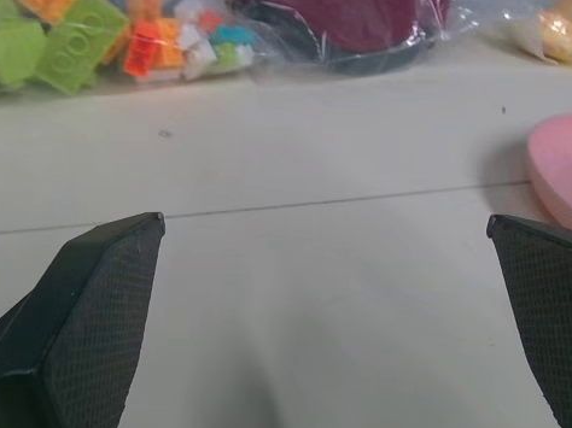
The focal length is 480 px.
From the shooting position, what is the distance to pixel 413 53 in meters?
0.44

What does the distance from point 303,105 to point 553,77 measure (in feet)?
0.92

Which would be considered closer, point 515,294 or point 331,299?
point 515,294

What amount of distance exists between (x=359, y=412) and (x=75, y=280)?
117 millimetres

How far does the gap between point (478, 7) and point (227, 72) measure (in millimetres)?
304

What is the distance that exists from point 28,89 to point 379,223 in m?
0.26

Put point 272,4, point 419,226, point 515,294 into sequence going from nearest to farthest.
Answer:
point 515,294 → point 419,226 → point 272,4

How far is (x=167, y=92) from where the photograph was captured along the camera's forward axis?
0.35 meters

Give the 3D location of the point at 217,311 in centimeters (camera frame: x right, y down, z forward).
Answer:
(-2.6, 3.8, 18.6)

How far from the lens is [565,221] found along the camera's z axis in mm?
235

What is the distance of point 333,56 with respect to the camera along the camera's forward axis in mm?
400

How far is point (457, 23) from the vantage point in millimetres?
485

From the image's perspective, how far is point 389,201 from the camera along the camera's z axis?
25.9cm

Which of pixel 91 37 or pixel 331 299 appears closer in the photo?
pixel 331 299

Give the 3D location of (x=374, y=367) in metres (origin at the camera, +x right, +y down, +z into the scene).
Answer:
(0.031, 0.054, 0.171)

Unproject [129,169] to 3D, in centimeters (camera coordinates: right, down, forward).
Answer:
(-8.6, -2.5, 26.2)

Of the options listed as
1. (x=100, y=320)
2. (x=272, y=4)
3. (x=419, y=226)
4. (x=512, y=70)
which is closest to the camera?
(x=100, y=320)

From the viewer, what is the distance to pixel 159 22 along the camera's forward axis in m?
0.34

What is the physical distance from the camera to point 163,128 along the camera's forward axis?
303 millimetres

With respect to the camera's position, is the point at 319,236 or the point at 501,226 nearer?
the point at 501,226

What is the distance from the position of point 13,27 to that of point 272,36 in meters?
0.19

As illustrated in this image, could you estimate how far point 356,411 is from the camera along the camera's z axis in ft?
0.51

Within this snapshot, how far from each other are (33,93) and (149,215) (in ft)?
0.90
